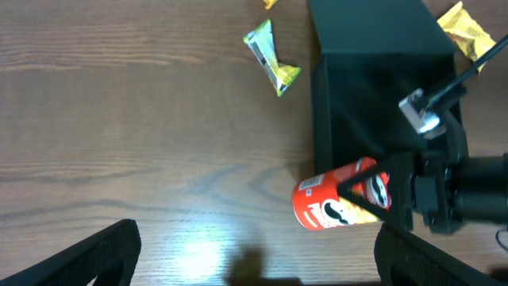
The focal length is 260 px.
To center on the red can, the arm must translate right.
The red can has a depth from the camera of 303 mm.
